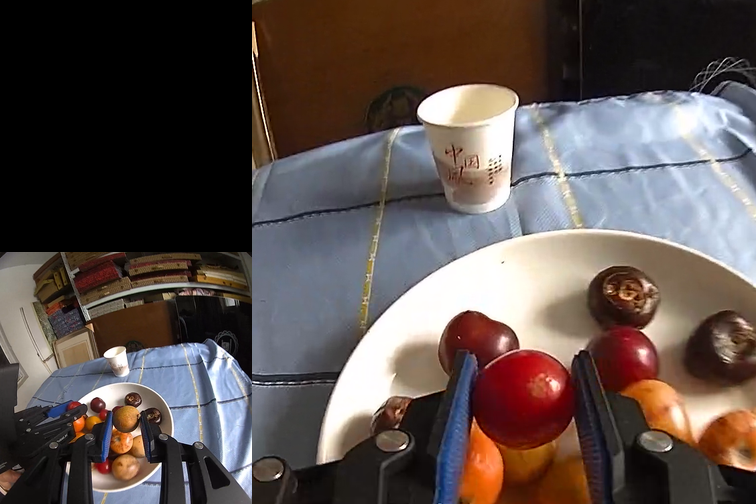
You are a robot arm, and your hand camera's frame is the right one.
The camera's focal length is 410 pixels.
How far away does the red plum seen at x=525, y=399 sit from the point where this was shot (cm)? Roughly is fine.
Close to 10 cm.
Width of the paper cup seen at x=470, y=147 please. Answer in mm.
60 mm, roughly.
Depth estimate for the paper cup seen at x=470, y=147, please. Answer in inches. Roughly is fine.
Roughly 11 in.
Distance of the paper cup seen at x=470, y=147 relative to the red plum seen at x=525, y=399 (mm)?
Around 209 mm.
